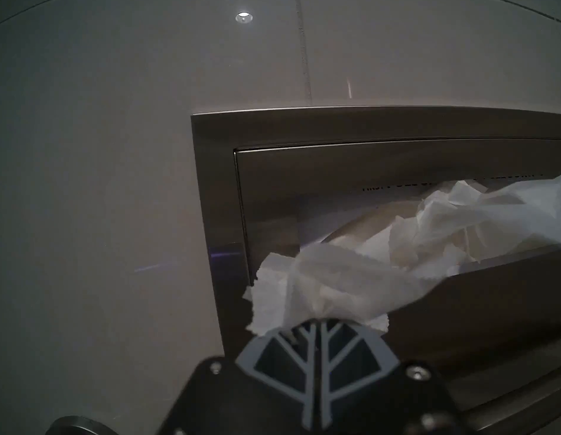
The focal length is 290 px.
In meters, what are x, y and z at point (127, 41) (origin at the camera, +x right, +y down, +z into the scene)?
(-0.109, -0.123, 0.191)

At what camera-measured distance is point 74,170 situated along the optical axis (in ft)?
0.62

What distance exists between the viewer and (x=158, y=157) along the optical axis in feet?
0.64

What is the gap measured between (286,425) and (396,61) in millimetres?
242

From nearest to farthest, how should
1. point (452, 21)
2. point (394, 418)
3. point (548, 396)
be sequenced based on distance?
point (394, 418), point (548, 396), point (452, 21)

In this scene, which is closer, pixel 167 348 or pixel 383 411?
pixel 383 411

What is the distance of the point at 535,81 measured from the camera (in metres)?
0.22

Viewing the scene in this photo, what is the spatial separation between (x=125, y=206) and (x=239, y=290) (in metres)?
0.09

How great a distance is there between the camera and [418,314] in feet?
0.70

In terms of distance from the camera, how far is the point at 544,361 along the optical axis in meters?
0.23

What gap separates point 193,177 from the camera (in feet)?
0.64

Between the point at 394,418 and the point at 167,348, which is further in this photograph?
the point at 167,348

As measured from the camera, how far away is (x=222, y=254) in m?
0.19

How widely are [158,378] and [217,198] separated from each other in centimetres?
13.5

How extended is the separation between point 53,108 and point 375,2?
0.25 meters

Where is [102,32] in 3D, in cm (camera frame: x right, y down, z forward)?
(-13.0, -13.2, 18.9)

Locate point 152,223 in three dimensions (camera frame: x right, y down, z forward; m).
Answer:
(-0.085, 0.004, 0.195)

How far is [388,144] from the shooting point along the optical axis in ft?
0.66

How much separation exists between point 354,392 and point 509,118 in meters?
0.27

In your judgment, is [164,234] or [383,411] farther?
[164,234]

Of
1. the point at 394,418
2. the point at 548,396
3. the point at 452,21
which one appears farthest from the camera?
the point at 452,21

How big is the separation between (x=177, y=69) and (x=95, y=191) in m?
0.10

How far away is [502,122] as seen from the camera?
211 mm
